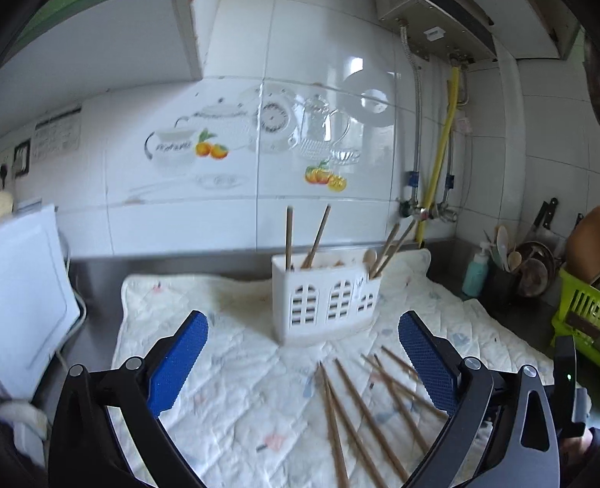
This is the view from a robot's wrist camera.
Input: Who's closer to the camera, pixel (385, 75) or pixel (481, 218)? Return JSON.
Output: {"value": "pixel (385, 75)"}
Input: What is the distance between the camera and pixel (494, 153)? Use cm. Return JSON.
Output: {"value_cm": 50.0}
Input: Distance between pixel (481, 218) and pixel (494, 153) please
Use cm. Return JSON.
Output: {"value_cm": 21.6}
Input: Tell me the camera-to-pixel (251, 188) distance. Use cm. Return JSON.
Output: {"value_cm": 46.1}
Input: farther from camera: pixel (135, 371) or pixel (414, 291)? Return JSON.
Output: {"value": "pixel (414, 291)"}
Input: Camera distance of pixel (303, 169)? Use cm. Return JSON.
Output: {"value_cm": 48.1}
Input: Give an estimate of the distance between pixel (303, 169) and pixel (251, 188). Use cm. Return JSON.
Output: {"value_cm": 11.5}
